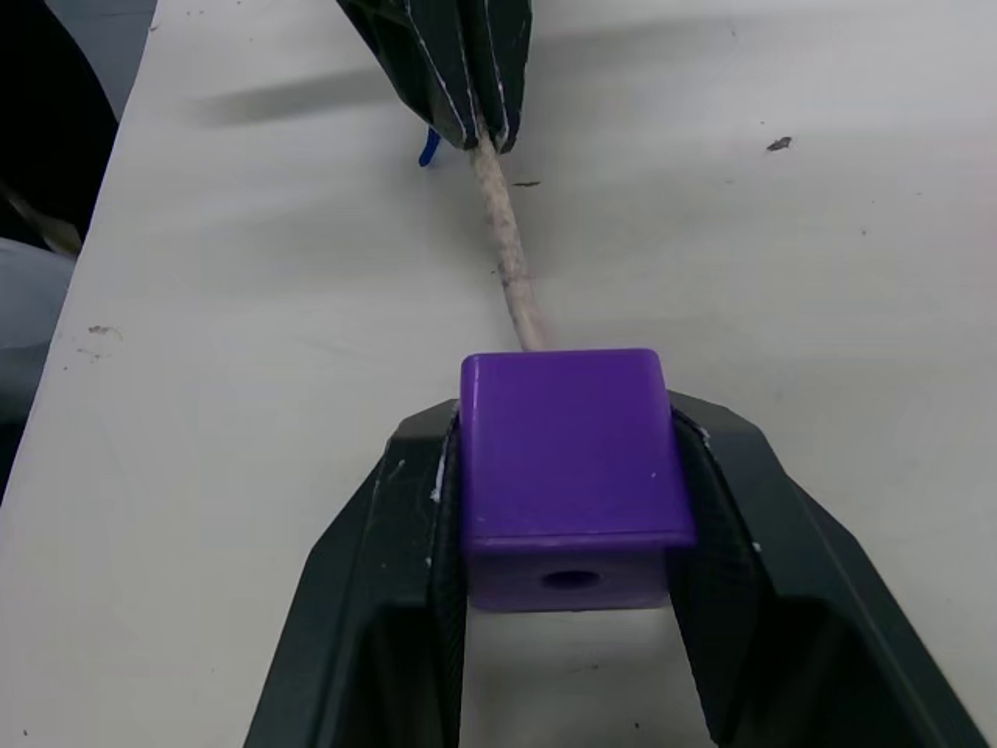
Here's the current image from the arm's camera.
I need the width of the purple block seen at 575,469. [centimeters]
Answer: 2.7 cm
Guess how far the purple block seen at 575,469 is from the lens. [centimeters]
Answer: 7.5 cm
